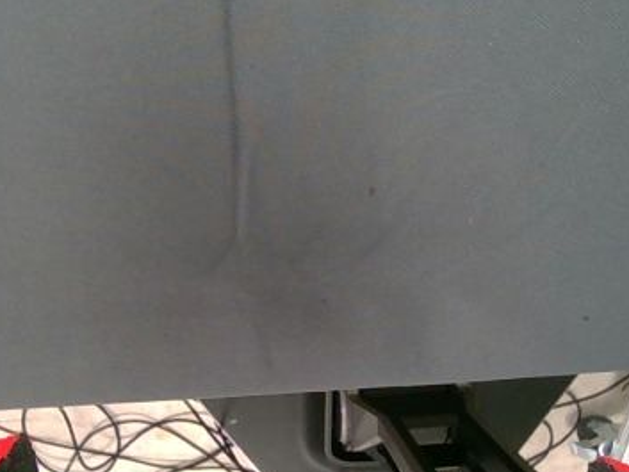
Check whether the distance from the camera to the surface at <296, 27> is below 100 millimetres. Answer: No
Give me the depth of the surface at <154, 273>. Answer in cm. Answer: 24 centimetres
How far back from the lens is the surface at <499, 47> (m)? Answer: 0.23 metres
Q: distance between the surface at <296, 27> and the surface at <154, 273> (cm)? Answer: 9 centimetres
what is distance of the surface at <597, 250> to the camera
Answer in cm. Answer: 27 centimetres
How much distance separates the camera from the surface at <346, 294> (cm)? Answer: 26 centimetres
